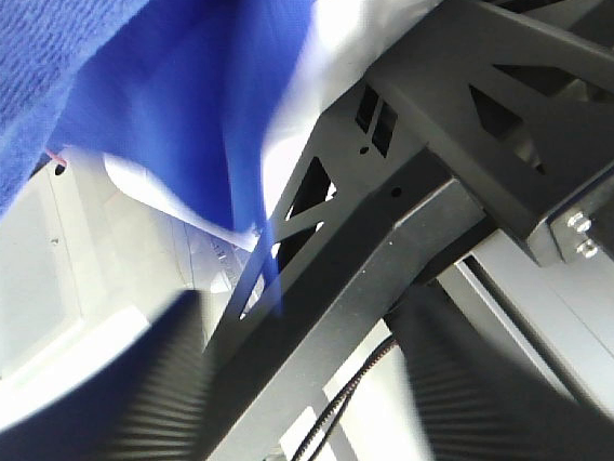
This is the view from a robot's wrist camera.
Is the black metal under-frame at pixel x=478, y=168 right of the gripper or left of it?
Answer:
right
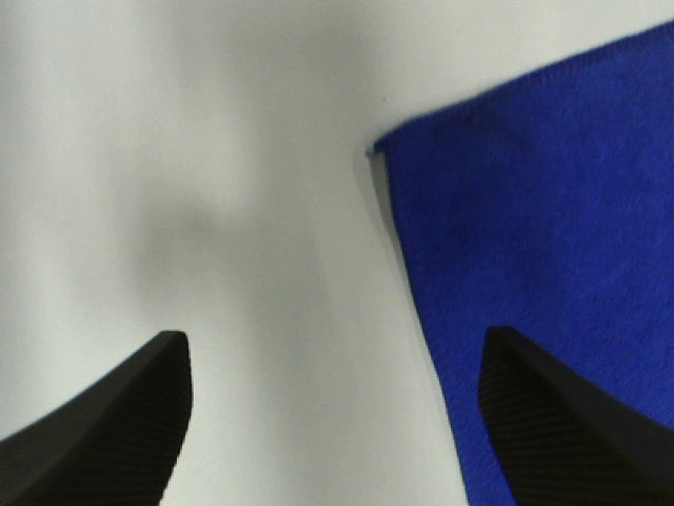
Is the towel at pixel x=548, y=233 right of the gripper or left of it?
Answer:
right
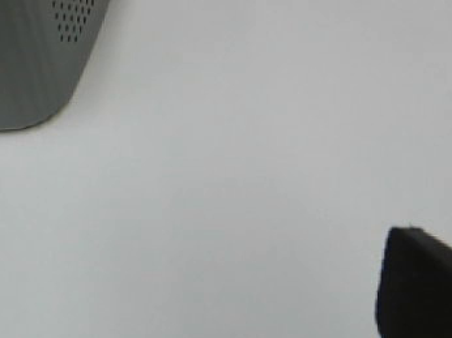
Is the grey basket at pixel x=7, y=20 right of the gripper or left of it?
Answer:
left
